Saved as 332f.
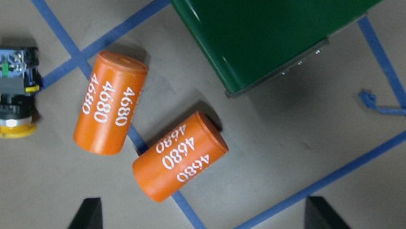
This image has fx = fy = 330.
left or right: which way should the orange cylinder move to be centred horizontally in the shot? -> Right
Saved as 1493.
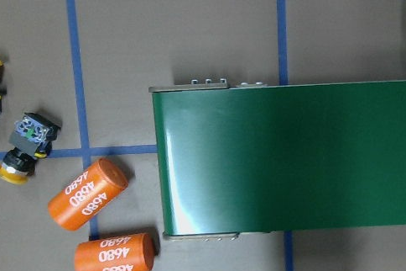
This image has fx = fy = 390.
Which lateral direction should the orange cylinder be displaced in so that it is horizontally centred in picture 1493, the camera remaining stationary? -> Right
